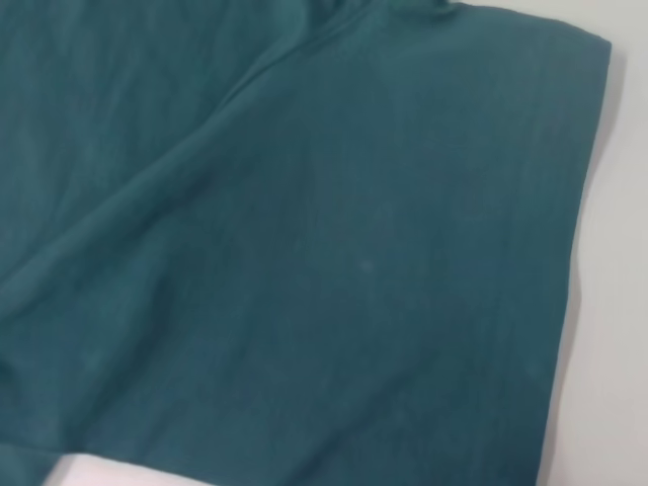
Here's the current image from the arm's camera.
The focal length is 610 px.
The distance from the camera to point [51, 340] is 21.5 cm.
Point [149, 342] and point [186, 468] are 4.3 cm apart.
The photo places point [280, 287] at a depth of 21.7 cm.
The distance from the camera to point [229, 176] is 22.8 cm.
